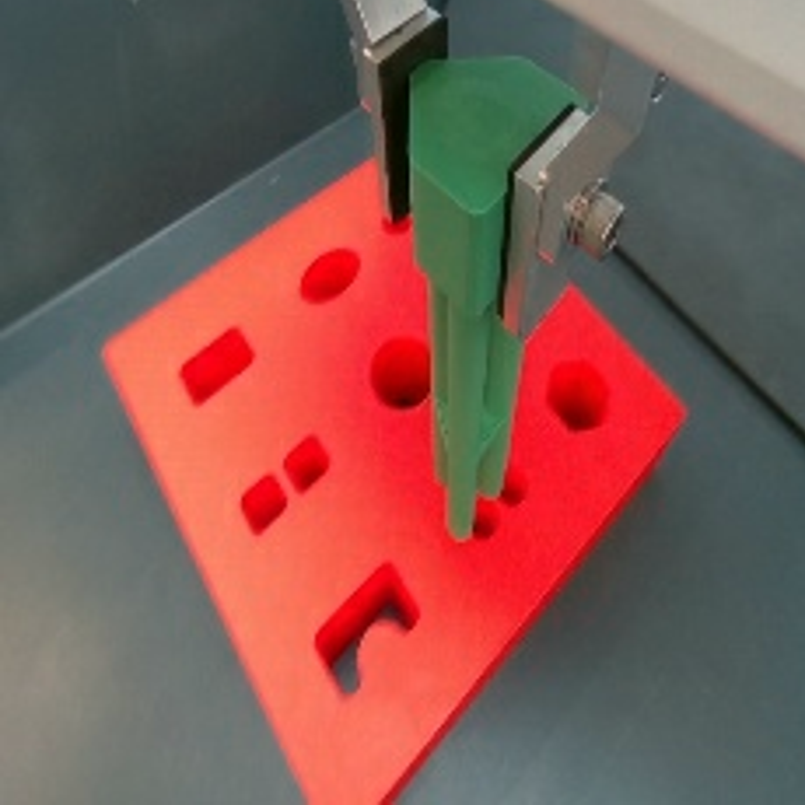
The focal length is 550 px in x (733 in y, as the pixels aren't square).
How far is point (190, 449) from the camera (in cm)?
27.2
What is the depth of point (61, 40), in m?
0.323
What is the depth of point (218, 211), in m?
0.412
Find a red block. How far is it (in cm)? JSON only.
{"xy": [278, 400], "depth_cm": 28.5}
